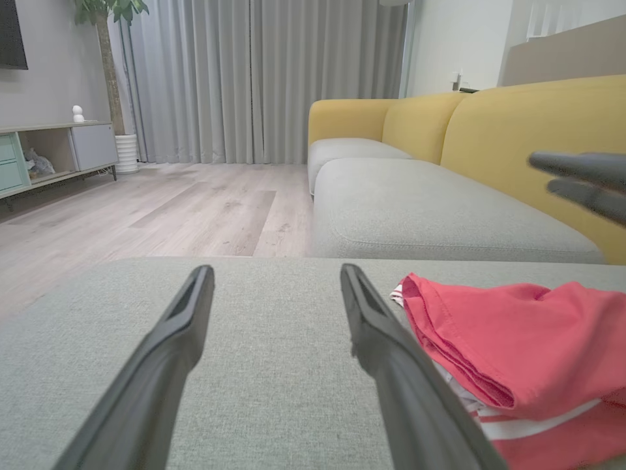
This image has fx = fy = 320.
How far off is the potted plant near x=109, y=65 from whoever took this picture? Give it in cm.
269.7cm
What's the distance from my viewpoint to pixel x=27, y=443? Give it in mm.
171mm
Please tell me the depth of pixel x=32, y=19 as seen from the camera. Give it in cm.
207.1cm
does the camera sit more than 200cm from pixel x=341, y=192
no
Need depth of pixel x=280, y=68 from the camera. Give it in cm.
341.7cm
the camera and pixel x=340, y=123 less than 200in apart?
yes
